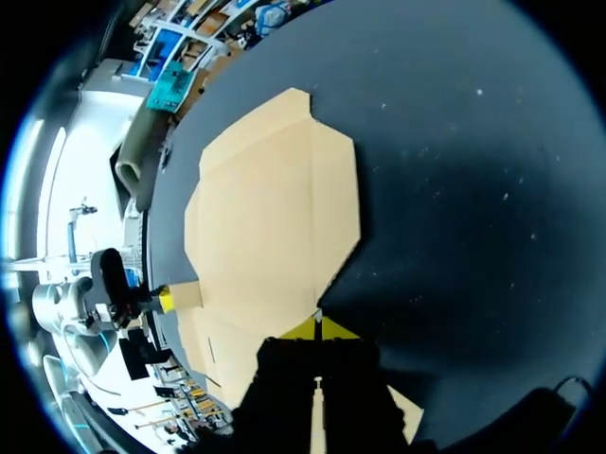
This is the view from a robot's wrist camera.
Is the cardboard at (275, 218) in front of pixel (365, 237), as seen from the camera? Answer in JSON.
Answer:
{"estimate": false}
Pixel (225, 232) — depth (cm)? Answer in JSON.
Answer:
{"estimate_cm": 19}
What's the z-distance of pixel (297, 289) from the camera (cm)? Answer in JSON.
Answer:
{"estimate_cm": 14}
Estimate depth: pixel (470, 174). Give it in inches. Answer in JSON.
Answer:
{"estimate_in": 3}
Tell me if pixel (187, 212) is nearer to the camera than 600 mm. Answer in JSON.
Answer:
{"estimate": true}
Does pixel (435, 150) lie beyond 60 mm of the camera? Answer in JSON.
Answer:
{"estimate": true}
